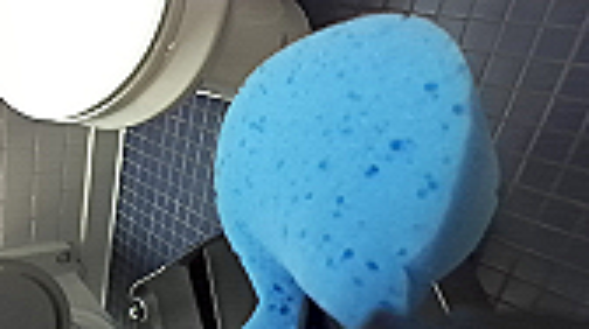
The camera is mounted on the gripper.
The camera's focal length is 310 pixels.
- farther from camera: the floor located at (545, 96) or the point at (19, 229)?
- The point at (19, 229)
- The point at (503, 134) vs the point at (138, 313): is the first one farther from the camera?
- No
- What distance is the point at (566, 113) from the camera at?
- About 483 mm
